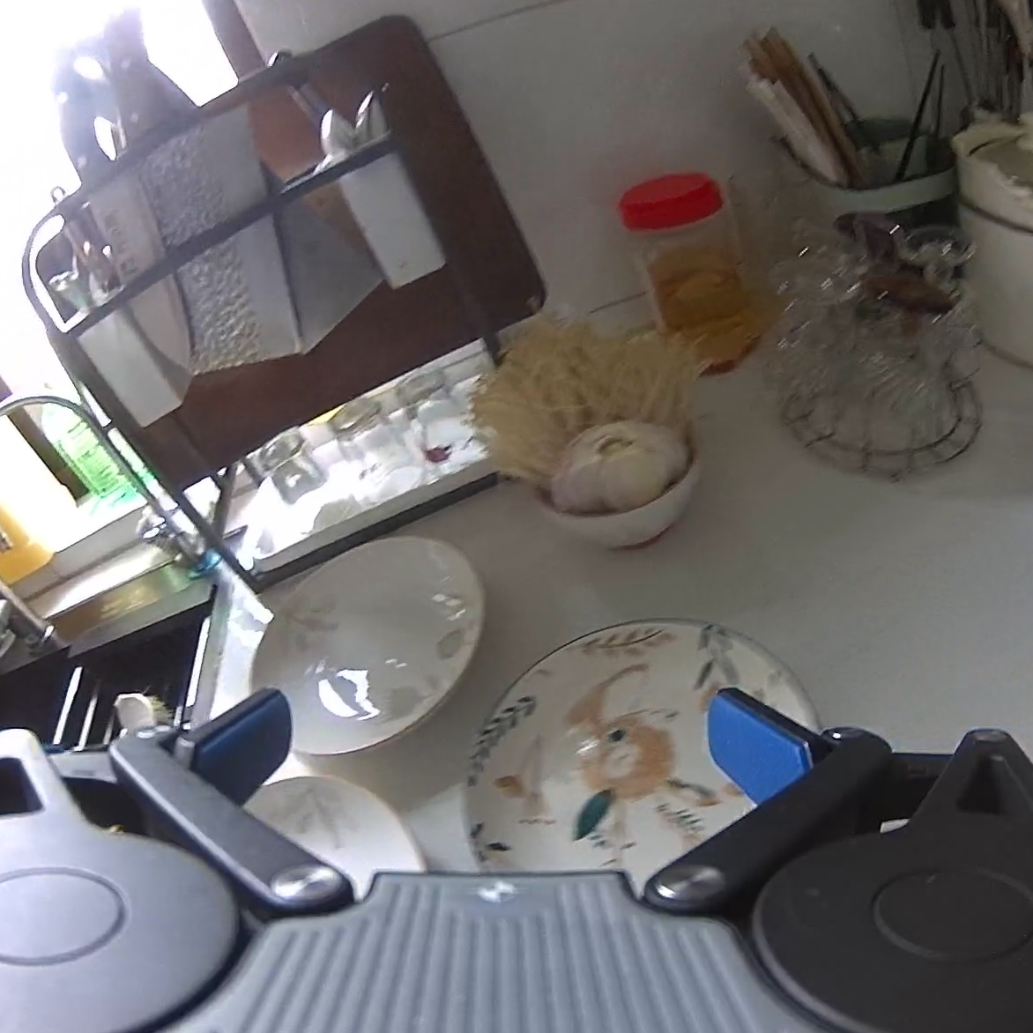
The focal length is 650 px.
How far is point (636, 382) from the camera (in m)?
0.431
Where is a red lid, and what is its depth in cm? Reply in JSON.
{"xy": [683, 197], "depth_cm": 47.9}
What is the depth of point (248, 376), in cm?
53.4
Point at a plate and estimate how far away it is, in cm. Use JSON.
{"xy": [590, 762], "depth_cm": 34.6}
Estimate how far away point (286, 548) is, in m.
0.574
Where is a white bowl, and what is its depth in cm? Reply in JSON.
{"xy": [644, 523], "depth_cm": 40.4}
